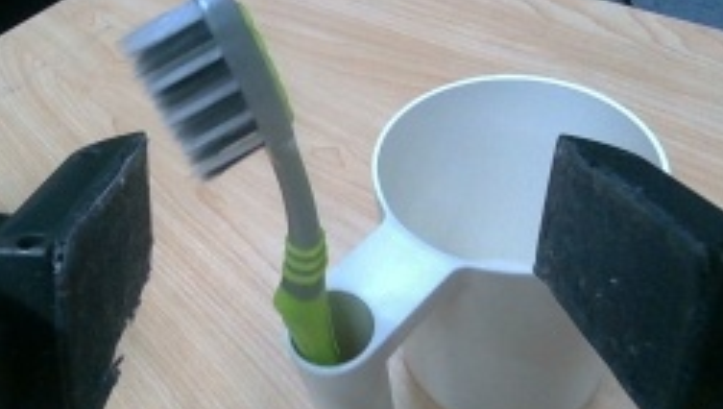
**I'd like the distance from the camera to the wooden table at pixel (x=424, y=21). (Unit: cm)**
39.2cm

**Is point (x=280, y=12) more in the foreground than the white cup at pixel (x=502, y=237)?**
No

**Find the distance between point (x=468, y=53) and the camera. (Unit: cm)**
36.5cm

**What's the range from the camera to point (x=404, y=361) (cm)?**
23.8cm

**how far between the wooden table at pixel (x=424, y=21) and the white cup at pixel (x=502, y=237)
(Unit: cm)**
20.0cm

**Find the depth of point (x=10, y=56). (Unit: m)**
0.427m

